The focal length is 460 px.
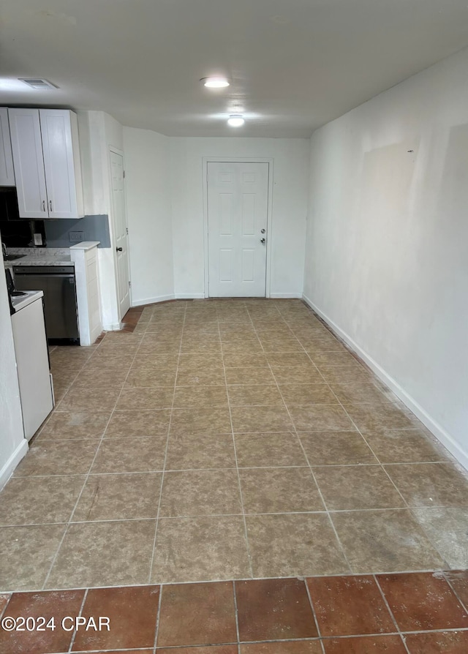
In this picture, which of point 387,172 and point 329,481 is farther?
point 387,172

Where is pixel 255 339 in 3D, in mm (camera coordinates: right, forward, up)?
(240, 5141, -142)

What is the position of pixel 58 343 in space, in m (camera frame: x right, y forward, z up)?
(-1.86, 4.89, -0.17)

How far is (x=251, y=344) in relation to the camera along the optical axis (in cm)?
497

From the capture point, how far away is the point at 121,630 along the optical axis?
172 cm

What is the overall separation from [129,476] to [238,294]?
4.80 metres

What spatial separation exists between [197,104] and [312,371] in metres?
2.68

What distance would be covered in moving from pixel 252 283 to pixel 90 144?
317 centimetres

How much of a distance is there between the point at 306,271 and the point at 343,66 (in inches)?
158

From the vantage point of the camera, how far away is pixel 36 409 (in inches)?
122

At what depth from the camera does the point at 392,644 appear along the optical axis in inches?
65.8

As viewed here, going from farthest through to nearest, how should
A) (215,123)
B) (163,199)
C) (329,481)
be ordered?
(163,199), (215,123), (329,481)

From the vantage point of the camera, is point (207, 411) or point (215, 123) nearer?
point (207, 411)

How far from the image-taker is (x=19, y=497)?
247cm

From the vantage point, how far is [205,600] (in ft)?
6.07

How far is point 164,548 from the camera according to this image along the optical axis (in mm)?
2123

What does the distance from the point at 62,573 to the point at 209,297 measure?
541cm

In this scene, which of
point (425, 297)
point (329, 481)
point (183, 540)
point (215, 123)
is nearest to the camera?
point (183, 540)

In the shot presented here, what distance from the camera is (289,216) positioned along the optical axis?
22.6 feet

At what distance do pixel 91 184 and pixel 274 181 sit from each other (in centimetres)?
282

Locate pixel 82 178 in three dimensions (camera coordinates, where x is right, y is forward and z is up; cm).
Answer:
(-163, 500, 160)

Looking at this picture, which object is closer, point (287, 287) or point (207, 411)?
point (207, 411)

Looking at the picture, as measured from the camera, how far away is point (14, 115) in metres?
4.44
